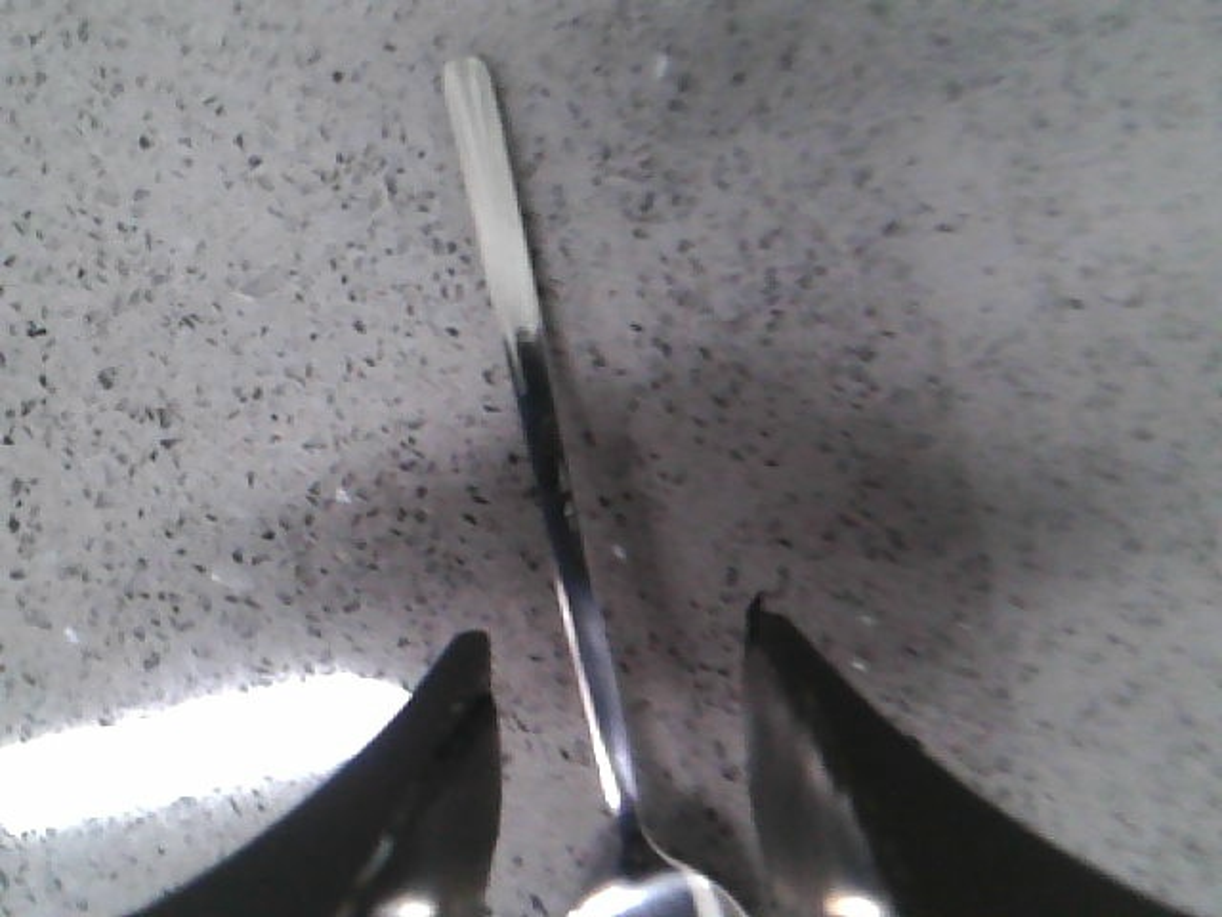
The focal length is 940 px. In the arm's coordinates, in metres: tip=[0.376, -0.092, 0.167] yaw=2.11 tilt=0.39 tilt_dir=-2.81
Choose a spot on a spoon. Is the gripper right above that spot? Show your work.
Spoon: at (646, 883)
Where the gripper would land: (601, 619)
Offset right in the image ≈ 0.007 m
Offset up in the image ≈ -0.047 m
Image right, in the arm's axes = (cos(yaw), sin(yaw)) = (cos(2.11), sin(2.11)) = (-0.513, 0.858)
Image up, in the arm's axes = (-sin(yaw), cos(yaw)) = (-0.858, -0.513)
Move = offset right × image right + offset up × image up = 0.007 × (-0.513, 0.858) + (-0.047) × (-0.858, -0.513) = (0.037, 0.030) m
Goal = tip + move = (0.376, -0.092) + (0.037, 0.030) = (0.413, -0.062) m
Distance to move = √(0.037² + 0.030²) = 0.048 m
Lined up (within 0.02 m)? 0.048 ≥ 0.02, so no
